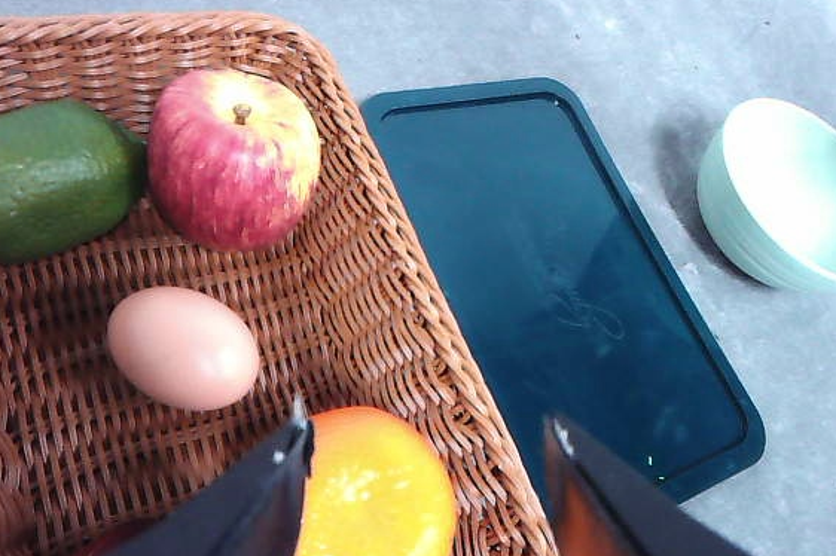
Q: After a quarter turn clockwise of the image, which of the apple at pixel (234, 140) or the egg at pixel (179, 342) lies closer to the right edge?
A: the apple
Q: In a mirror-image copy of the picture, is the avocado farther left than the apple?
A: no
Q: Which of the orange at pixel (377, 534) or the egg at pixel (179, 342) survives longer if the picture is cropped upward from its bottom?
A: the egg
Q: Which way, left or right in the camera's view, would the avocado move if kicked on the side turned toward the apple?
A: left
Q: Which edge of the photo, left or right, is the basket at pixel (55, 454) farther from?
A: right
